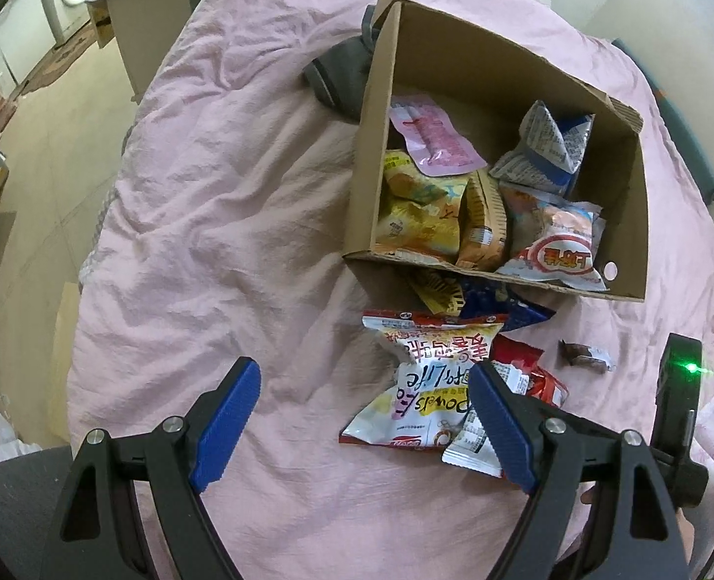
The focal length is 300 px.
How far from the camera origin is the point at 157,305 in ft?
0.583

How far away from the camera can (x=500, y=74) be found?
0.188 metres

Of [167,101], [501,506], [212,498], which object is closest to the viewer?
[212,498]

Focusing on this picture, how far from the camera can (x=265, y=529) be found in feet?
0.492

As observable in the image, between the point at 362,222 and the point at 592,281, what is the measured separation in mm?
214

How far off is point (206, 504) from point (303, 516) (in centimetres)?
6.6

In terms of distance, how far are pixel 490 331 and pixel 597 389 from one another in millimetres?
204

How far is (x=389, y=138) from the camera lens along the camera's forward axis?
8.36 inches

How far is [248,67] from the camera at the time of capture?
0.836ft

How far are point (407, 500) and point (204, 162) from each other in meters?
0.314

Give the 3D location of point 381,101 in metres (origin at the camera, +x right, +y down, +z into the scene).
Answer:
(0.013, -0.106, 0.147)

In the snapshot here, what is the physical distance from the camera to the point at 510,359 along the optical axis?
0.188m

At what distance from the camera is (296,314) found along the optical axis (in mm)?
203

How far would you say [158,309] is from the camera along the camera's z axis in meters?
0.178

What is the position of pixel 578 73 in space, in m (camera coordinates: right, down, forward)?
(0.569, -0.555, 0.465)

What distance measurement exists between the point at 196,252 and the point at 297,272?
0.075 m

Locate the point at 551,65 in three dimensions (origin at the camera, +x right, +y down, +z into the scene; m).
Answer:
(0.155, -0.179, 0.153)

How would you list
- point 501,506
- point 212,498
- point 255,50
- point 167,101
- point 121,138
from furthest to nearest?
1. point 121,138
2. point 255,50
3. point 167,101
4. point 501,506
5. point 212,498

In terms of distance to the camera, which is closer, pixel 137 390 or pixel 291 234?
pixel 137 390

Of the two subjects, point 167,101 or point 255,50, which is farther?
point 255,50

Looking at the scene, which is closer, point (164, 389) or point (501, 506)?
point (164, 389)

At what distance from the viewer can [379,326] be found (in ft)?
0.595

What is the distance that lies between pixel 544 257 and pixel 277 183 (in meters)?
0.229
